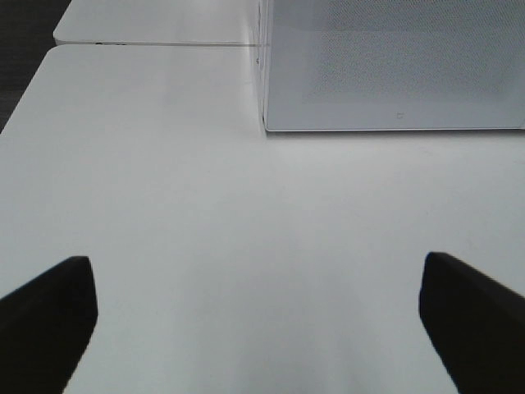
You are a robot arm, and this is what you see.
### The microwave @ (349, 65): nearer than 60 cm to the end effector's fingertips? True or false?
true

